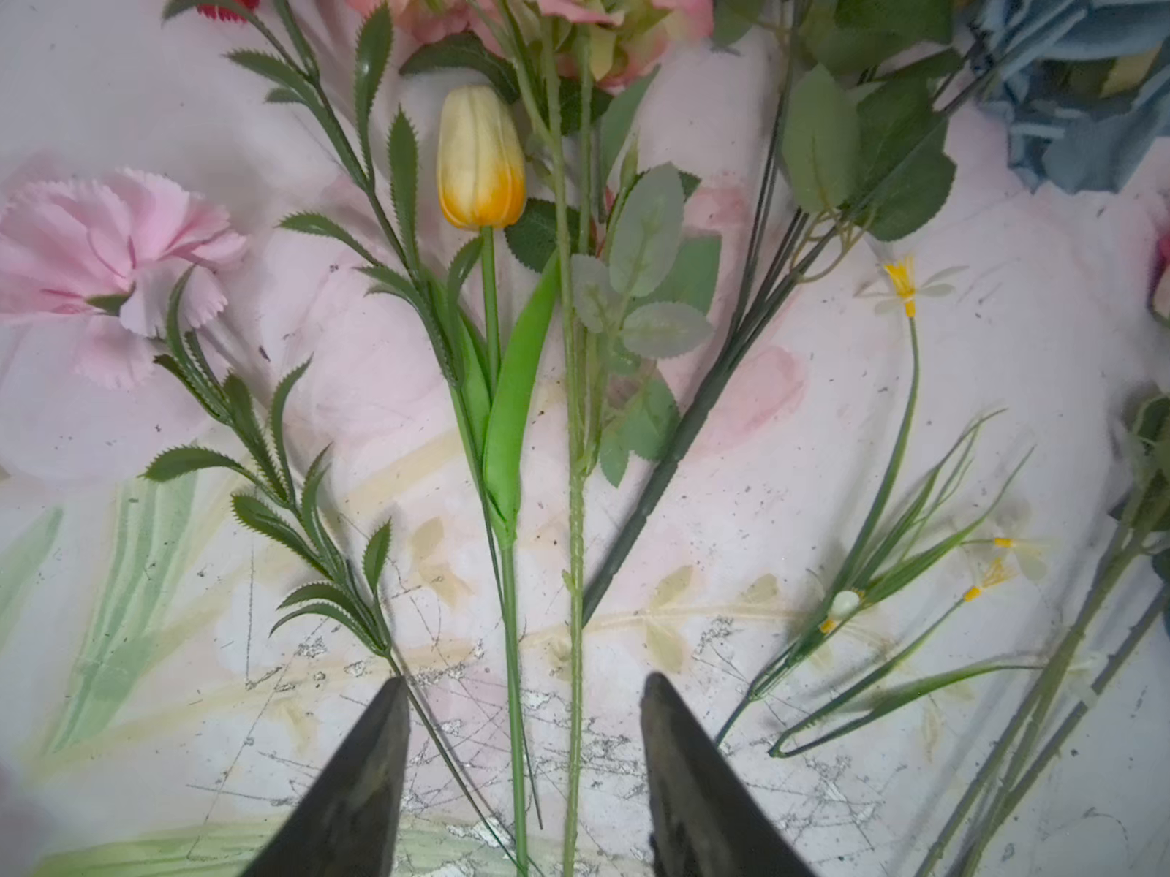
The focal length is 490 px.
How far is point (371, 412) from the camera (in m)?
0.20
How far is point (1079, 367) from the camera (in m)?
0.25
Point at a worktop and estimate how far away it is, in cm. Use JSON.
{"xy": [1048, 304], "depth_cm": 24.1}
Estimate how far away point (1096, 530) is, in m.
0.26
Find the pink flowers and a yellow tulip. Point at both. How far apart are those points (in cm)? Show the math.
Pink flowers: pixel (576, 531), depth ≈ 20.1 cm
Yellow tulip: pixel (481, 161), depth ≈ 16.6 cm
Offset in the image plane ≈ 12.9 cm
Depth offset = 20.1 - 16.6 = 3.5 cm
Distance = √(offset in the image plane² + depth offset²) = √(12.9² + 3.5²) = 13.4 cm
